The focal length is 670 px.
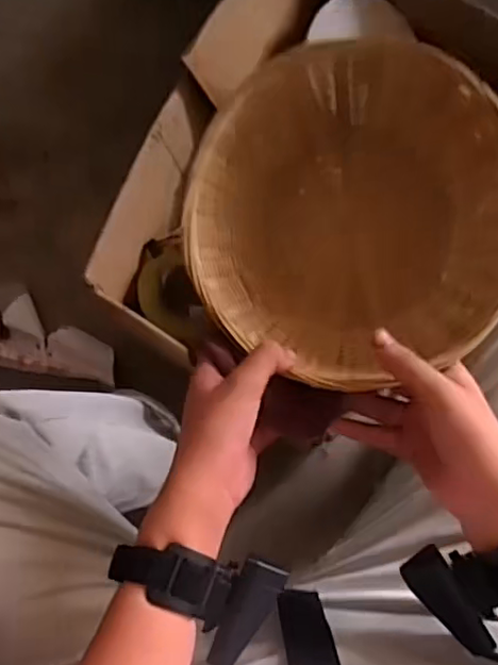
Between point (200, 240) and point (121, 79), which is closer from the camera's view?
point (200, 240)

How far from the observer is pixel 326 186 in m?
0.494

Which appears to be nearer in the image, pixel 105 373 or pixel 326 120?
pixel 326 120

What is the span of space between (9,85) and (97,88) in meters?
0.148

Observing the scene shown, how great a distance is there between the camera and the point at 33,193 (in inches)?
43.09

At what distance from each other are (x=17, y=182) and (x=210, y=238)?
720 millimetres

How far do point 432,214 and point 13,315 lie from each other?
2.360 feet

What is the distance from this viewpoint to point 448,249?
18.71 inches

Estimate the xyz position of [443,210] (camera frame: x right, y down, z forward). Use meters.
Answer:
(0.134, -0.081, 0.476)

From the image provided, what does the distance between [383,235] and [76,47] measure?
816 mm

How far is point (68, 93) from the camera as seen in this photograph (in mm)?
1124

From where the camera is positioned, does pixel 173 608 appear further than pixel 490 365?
No

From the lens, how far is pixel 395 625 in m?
0.444

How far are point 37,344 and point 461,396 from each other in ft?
2.495

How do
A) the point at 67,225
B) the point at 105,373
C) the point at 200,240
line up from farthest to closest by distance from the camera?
the point at 67,225 → the point at 105,373 → the point at 200,240

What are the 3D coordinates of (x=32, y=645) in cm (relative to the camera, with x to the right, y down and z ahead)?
(-15.6, 22.3, 45.1)

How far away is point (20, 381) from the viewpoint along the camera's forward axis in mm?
1055

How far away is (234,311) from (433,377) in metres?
0.146

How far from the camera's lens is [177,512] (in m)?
0.379

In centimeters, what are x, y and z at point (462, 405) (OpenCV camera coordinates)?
(12.6, 4.4, 38.6)

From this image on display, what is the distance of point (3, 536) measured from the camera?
0.466 m

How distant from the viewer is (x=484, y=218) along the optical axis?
0.462 meters

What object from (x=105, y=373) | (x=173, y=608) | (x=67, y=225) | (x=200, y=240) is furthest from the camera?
(x=67, y=225)
